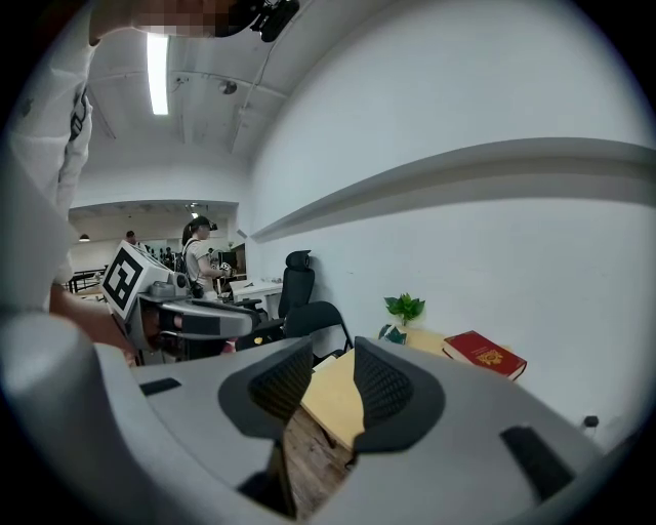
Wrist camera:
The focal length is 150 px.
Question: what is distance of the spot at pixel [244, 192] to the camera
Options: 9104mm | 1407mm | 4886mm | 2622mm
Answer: 2622mm

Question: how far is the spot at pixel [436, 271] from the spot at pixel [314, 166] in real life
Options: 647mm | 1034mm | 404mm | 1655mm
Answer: 1034mm

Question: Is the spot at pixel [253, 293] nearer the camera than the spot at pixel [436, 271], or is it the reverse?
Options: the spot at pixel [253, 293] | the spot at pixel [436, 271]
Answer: the spot at pixel [436, 271]

